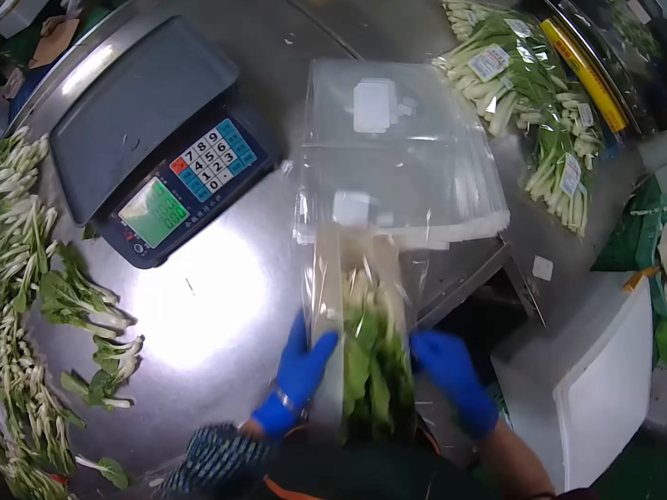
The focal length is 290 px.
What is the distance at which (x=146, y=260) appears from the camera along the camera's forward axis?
417 mm

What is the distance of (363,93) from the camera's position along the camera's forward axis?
18.41 inches

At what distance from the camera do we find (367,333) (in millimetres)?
349

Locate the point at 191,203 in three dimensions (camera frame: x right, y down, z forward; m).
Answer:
(-0.219, -0.072, 0.411)

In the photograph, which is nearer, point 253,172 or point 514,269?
point 253,172

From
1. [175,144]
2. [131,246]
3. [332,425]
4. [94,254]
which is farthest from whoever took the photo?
[94,254]

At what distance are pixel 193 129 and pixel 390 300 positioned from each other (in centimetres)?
36.4

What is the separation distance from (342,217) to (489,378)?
0.638 metres

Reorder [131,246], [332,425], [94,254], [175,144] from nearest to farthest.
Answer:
[332,425] → [175,144] → [131,246] → [94,254]

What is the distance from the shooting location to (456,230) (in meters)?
0.469

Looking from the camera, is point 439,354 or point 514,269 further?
point 514,269

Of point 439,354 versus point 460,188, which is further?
point 460,188

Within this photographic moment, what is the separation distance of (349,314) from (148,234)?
33.3 centimetres

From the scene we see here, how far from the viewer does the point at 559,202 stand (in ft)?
1.539

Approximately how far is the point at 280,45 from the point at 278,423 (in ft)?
2.100

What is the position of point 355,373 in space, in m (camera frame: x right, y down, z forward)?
(0.027, 0.146, 0.324)

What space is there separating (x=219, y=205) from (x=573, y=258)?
712mm

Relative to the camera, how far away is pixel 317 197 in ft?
1.523

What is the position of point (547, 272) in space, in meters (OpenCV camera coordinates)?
(0.437, 0.044, 0.483)

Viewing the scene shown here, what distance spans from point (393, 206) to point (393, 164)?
0.072 m

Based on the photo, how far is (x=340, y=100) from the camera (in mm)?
471

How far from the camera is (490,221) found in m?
0.471

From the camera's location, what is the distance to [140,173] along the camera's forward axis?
35.0cm
